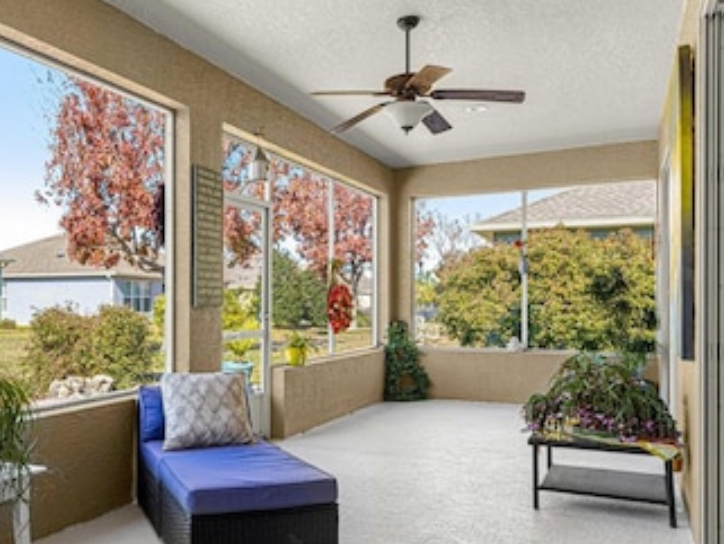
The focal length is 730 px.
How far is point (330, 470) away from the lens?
516cm

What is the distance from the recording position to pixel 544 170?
8506 mm

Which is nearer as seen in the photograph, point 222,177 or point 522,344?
point 222,177

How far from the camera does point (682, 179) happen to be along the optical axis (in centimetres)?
423

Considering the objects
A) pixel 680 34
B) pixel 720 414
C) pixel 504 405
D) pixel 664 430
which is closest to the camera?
pixel 720 414

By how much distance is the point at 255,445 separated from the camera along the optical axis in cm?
375

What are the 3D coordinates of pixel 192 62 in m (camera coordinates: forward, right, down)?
(4.89, -1.17, -1.43)

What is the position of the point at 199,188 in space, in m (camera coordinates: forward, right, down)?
(4.90, -1.12, -0.57)

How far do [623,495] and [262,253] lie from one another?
3281 millimetres

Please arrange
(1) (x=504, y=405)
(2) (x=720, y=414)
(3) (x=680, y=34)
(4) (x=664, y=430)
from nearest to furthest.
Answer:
1. (2) (x=720, y=414)
2. (4) (x=664, y=430)
3. (3) (x=680, y=34)
4. (1) (x=504, y=405)

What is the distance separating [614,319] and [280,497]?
6.02 m

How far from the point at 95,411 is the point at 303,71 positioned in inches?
117

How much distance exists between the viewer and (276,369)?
6.24 m

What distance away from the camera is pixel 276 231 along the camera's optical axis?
643 centimetres

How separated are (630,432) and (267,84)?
3.57 meters

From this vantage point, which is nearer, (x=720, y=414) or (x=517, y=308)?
(x=720, y=414)

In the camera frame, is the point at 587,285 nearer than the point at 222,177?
No

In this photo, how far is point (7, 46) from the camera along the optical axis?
3.52 meters

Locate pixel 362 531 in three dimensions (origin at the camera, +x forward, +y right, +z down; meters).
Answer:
(3.84, -0.02, 1.36)

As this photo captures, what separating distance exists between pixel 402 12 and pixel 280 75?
139cm

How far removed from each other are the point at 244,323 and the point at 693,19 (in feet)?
11.9

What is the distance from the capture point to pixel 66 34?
145 inches

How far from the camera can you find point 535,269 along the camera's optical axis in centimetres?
856
